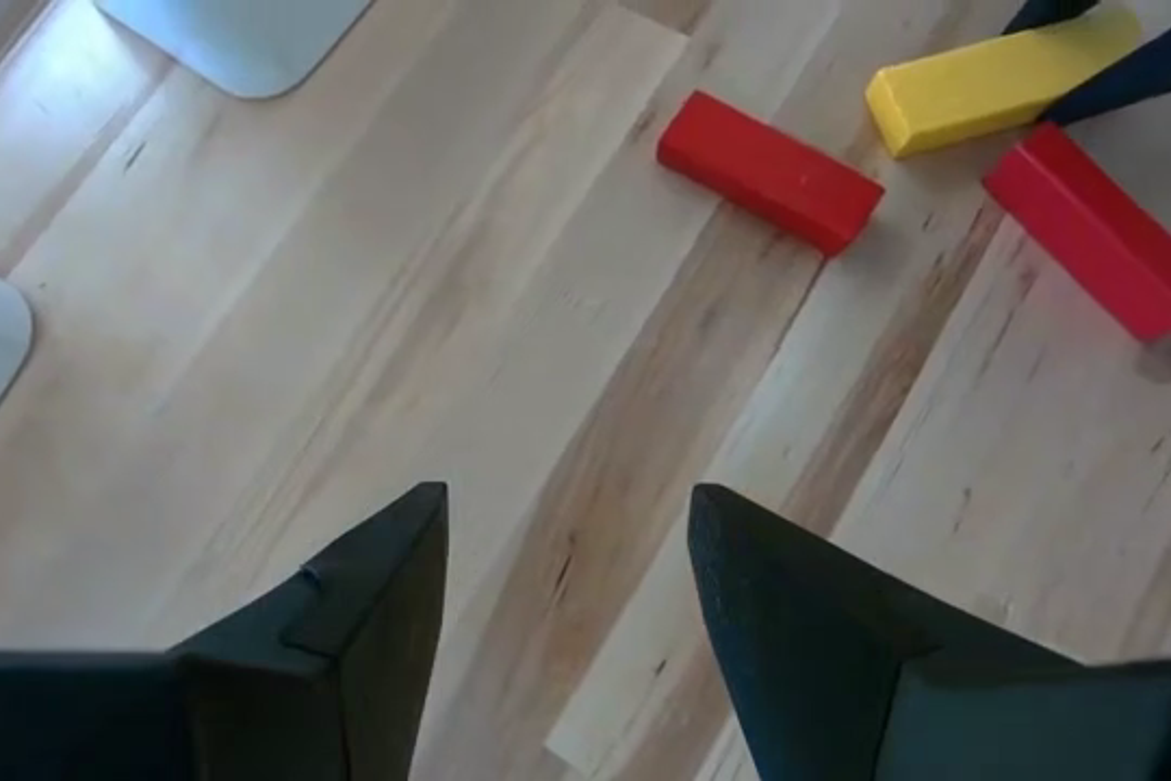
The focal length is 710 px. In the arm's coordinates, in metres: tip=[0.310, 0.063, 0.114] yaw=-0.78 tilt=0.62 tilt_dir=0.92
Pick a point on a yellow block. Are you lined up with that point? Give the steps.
Yellow block: at (976, 90)
Going straight down, the gripper lands at: (584, 555)
Gap right in the picture: about 0.140 m
Gap up in the picture: about 0.156 m
Picture right, in the arm's axes = (cos(yaw), sin(yaw)) = (cos(-0.78), sin(-0.78)) = (0.711, -0.703)
Picture up, in the arm's axes = (-sin(yaw), cos(yaw)) = (0.703, 0.711)
Move = gap right * picture right + gap up * picture up = 0.140 * (0.711, -0.703) + 0.156 * (0.703, 0.711) = (0.209, 0.012) m
New position = tip + move = (0.310, 0.063) + (0.209, 0.012) = (0.519, 0.075) m
Distance to move = sqrt(0.209^2 + 0.012^2) = 0.209 m
Lined up (within 0.02 m)? 0.209 >= 0.02, so no
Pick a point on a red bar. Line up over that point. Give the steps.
Red bar: at (775, 174)
Going straight down, the gripper lands at: (584, 555)
Gap right in the picture: about 0.069 m
Gap up in the picture: about 0.128 m
Picture right, in the arm's axes = (cos(yaw), sin(yaw)) = (cos(-0.78), sin(-0.78)) = (0.711, -0.703)
Picture up, in the arm's axes = (-sin(yaw), cos(yaw)) = (0.703, 0.711)
Move = gap right * picture right + gap up * picture up = 0.069 * (0.711, -0.703) + 0.128 * (0.703, 0.711) = (0.139, 0.043) m
New position = tip + move = (0.310, 0.063) + (0.139, 0.043) = (0.449, 0.106) m
Distance to move = sqrt(0.139^2 + 0.043^2) = 0.145 m
Lined up before the move (within 0.02 m)? 0.145 >= 0.02, so no
